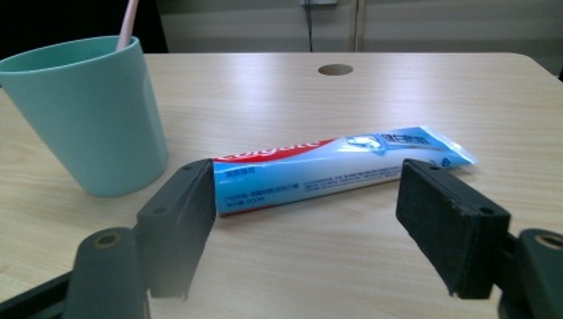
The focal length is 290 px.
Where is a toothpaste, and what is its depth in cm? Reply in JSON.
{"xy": [268, 177], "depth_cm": 18.0}
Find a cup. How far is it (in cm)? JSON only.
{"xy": [75, 83], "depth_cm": 16.3}
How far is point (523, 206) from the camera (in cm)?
17.7
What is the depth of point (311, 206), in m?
0.19
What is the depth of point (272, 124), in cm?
29.2
